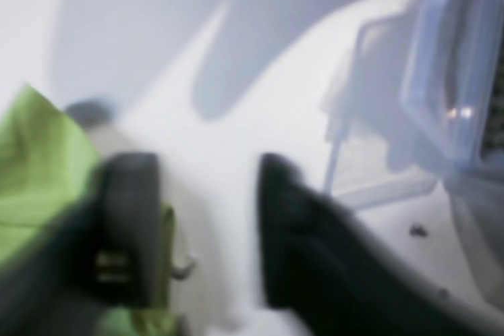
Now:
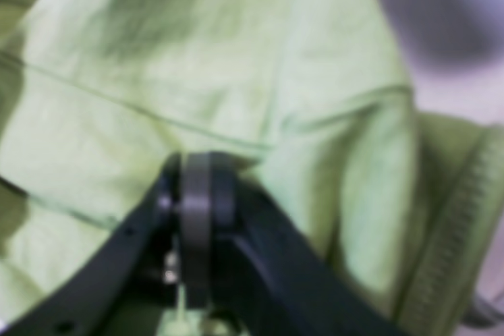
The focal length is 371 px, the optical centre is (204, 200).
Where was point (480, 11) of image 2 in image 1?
[107, 111]
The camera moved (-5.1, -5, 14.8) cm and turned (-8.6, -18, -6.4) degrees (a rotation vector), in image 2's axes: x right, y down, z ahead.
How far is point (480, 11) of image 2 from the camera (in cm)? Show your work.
Match in image 1: (107, 111)
Lens distortion: small
Corrected for the turn = (107, 111) rotated by (8.6, 18, 6.4) degrees = (238, 48)
Parallax in x = 238 - 480 = -242 px
Pixels from centre = 238 - 204 = 34 px
Depth = (focal length × move right - pixels from centre × move ahead) / parallax = (371 × (-5.1) - 34 × 14.8) / (-242) = (-1892.1 - 503.2) / (-242) = -2395.3 / (-242) = 9.9 cm
